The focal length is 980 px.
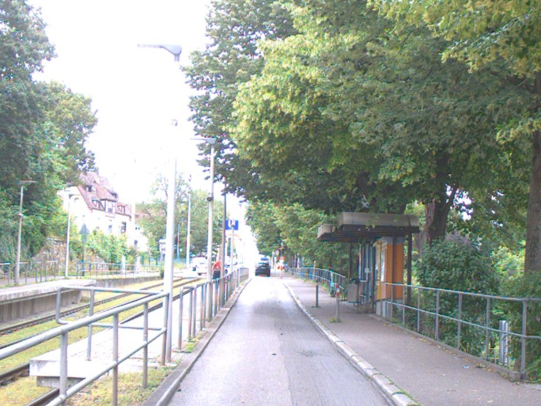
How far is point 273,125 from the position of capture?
75.2 ft

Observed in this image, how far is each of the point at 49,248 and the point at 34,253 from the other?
192 inches

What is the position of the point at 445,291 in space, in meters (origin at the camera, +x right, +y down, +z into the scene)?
(3.61, 1.75, 20.12)

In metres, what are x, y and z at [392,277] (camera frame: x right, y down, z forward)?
(3.20, 1.87, 25.76)

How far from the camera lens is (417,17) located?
1011 centimetres

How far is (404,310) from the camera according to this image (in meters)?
25.7

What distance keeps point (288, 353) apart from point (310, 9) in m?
5.49

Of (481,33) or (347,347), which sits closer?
(481,33)

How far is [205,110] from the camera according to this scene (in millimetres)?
30374

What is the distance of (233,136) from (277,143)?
1287 mm

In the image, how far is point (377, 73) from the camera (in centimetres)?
1590

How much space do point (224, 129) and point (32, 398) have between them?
13.4 meters

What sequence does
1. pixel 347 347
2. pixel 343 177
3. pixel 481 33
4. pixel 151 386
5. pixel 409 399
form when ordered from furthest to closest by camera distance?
pixel 343 177, pixel 347 347, pixel 151 386, pixel 409 399, pixel 481 33

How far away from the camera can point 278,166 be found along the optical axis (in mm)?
24921

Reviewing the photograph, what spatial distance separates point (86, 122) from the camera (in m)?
79.8

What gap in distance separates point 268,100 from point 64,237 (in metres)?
41.5

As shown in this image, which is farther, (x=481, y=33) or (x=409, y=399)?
(x=409, y=399)

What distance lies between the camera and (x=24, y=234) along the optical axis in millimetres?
50522

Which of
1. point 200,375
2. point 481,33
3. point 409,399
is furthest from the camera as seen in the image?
point 200,375

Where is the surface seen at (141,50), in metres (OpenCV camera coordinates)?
(-1.78, -2.01, 13.69)

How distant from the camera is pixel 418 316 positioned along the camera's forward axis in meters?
25.2

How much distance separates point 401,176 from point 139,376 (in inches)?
425
